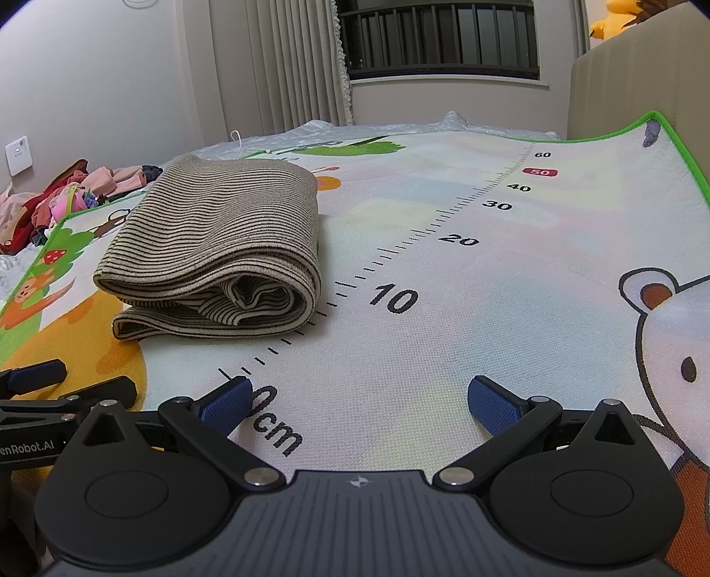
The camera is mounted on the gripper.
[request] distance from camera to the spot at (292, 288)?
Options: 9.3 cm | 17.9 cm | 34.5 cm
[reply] 17.9 cm
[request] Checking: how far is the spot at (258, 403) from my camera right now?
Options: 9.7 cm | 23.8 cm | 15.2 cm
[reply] 15.2 cm
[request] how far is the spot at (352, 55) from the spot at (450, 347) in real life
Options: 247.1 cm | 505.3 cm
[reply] 247.1 cm
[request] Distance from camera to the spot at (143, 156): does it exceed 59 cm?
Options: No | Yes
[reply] Yes
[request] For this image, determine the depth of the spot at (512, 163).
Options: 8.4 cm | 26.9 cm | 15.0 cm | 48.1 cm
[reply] 48.1 cm
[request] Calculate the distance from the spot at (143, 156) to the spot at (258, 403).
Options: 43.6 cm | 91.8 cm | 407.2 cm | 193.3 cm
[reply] 193.3 cm
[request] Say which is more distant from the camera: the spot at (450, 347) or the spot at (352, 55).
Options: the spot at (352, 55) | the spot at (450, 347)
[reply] the spot at (352, 55)
